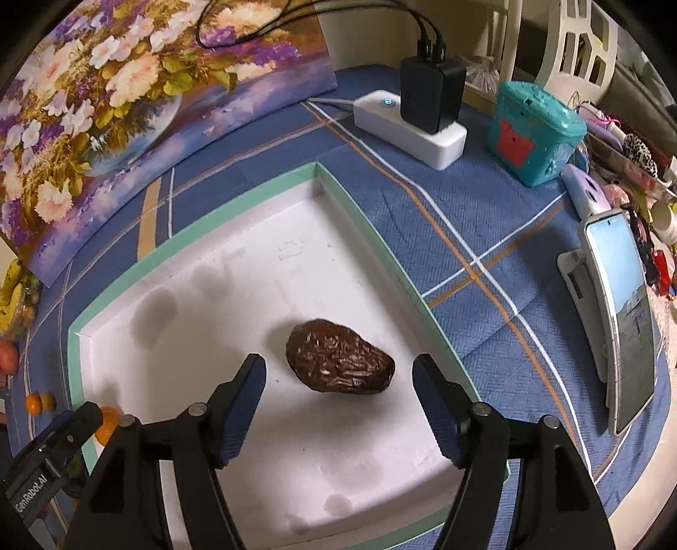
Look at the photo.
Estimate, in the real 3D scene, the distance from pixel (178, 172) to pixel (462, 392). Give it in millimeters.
350 mm.

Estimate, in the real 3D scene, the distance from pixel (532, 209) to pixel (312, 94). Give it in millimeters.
301 mm.

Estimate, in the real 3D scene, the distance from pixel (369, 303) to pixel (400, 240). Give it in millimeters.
51 mm.

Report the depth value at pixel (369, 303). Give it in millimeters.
156 mm.

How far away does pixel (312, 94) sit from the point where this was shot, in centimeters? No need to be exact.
28 cm.

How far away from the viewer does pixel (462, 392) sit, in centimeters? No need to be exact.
8 cm.

